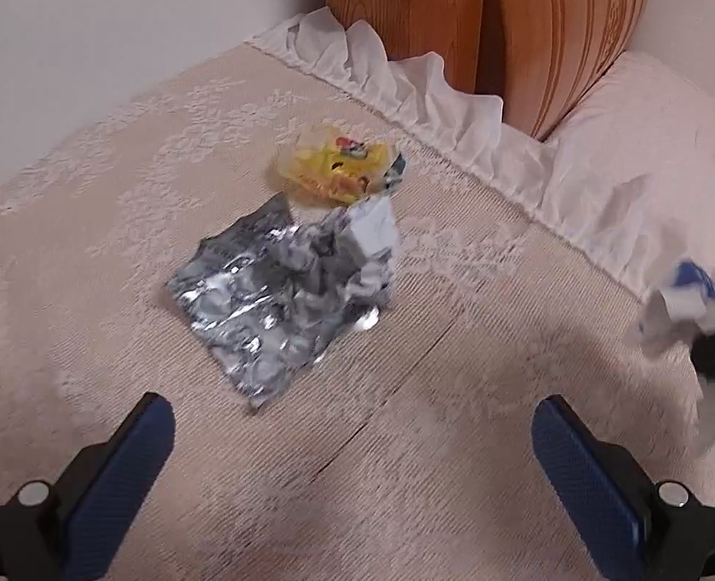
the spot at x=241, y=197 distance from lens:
255 mm
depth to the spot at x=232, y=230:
192 mm
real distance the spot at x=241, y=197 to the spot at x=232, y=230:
70 mm
